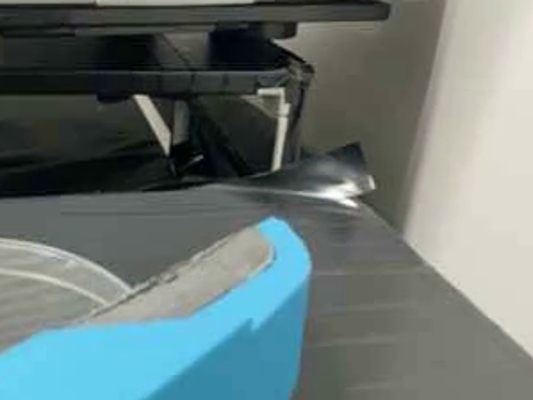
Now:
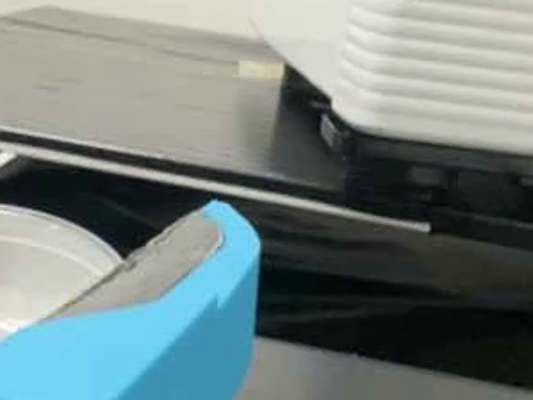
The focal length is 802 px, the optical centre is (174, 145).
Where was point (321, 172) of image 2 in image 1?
out of view
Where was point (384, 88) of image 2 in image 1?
out of view
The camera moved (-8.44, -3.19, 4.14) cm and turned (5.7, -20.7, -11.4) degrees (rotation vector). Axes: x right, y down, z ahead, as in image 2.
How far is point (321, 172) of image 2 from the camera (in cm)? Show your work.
Match in image 1: out of view, so can't triangulate
Estimated depth ≈ 40.1 cm
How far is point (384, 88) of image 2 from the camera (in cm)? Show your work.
Match in image 1: out of view, so can't triangulate
Estimated depth ≈ 30.9 cm
